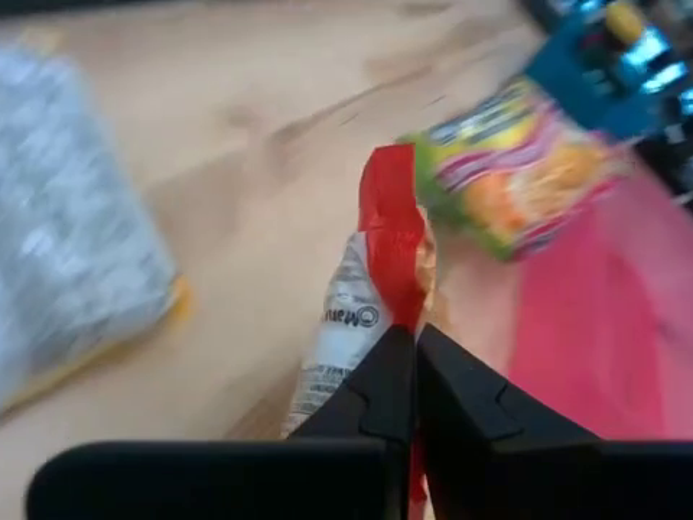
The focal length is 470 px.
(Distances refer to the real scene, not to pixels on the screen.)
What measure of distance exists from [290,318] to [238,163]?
86 mm

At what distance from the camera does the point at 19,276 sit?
134mm

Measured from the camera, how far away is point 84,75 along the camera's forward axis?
219 mm

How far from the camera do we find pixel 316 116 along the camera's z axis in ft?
0.96

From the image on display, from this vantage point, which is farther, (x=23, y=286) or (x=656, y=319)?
(x=656, y=319)

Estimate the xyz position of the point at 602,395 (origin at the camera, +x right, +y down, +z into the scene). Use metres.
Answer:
(0.185, 0.097, 0.325)

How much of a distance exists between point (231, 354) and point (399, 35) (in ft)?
1.06

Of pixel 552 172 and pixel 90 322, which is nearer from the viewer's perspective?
pixel 90 322

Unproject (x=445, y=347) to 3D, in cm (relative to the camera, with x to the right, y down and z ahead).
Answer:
(1.9, 1.7, 9.0)

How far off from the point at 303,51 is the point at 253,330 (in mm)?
203

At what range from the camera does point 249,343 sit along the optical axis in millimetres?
203

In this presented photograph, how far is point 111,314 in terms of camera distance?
14.7cm

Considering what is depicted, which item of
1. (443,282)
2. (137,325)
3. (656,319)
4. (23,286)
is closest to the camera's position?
(23,286)

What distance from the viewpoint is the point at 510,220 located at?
0.927 ft

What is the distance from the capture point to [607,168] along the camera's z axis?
31.5 cm

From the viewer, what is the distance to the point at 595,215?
42.1 cm

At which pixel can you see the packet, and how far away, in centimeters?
(368, 289), 10.4 centimeters
